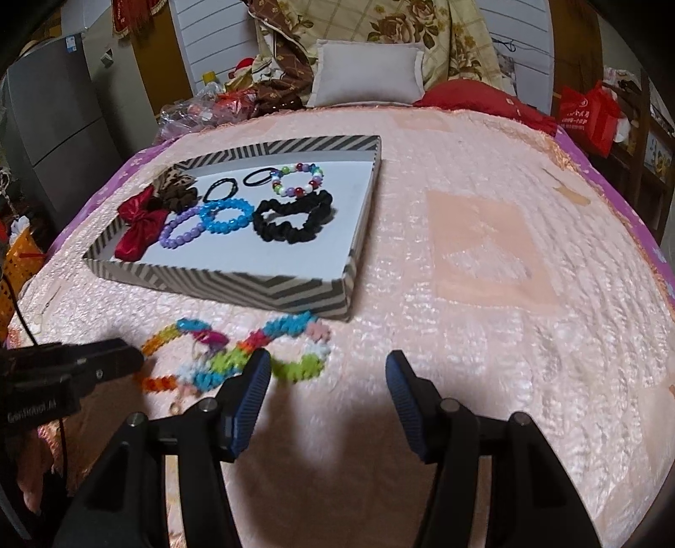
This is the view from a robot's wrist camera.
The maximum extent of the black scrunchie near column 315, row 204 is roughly 68 mm.
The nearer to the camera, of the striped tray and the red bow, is the striped tray.
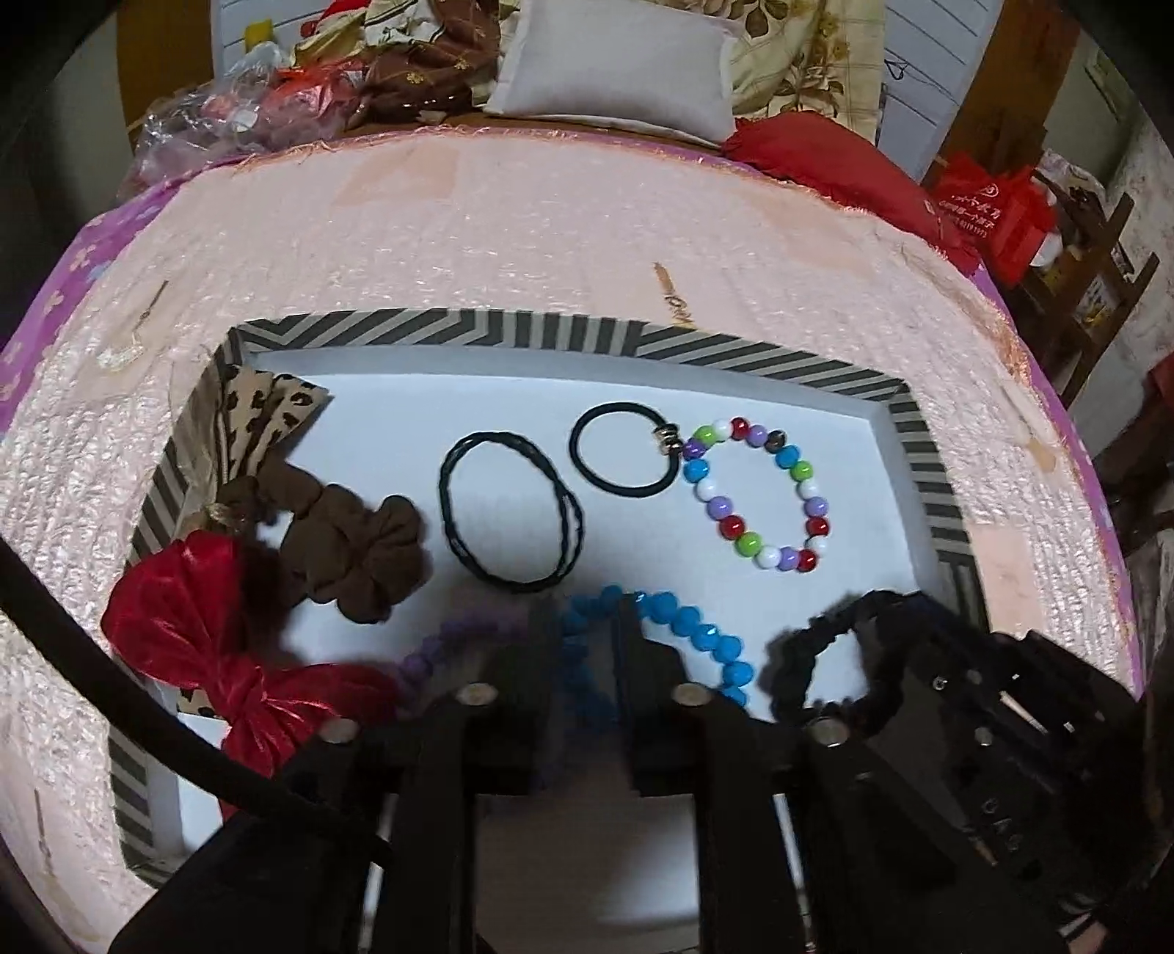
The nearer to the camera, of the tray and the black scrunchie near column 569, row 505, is the tray.
